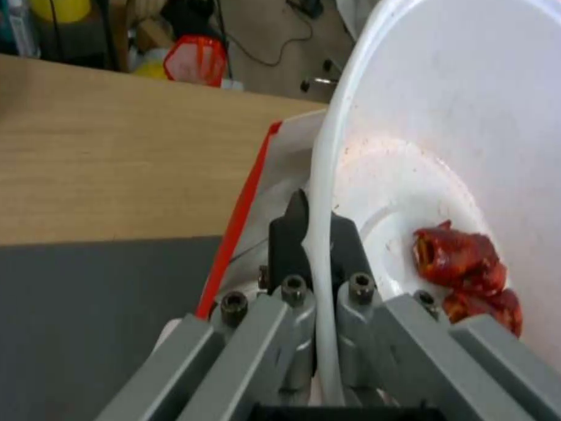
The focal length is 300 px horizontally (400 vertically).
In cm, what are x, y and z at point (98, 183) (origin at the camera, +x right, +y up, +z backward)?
(-26.2, 3.0, -42.6)

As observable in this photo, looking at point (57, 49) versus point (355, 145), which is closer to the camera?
point (355, 145)

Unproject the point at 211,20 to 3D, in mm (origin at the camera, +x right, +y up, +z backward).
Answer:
(-452, 934, -1945)

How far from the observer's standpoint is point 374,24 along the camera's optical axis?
0.138 meters

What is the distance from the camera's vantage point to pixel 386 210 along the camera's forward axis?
0.658 feet

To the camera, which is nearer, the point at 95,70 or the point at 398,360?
the point at 398,360

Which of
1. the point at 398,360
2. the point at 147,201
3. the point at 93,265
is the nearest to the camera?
the point at 398,360

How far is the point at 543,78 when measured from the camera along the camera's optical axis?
18.7 centimetres

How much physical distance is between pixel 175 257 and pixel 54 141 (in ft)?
0.716

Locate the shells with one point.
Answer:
[469, 273]

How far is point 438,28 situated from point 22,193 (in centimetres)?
48.1

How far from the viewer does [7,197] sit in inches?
14.71

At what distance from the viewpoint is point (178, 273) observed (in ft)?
1.354

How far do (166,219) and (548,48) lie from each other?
16.95 inches

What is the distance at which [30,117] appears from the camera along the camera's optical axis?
429 mm

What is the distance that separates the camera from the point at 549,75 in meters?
0.185

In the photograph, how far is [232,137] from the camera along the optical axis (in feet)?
1.840

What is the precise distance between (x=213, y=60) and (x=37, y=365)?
1.310 m
